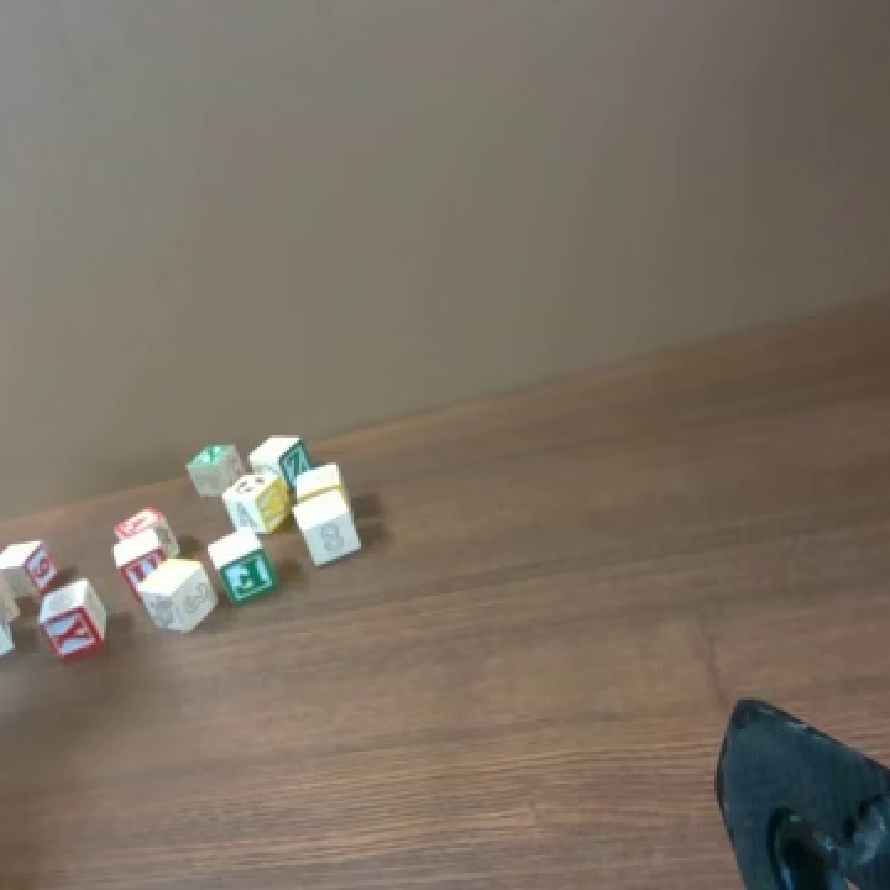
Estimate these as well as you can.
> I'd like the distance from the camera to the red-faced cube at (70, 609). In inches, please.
18.8
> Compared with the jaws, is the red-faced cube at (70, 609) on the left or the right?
left
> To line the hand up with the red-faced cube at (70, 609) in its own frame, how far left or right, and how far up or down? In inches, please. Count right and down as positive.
-6.3, 8.6
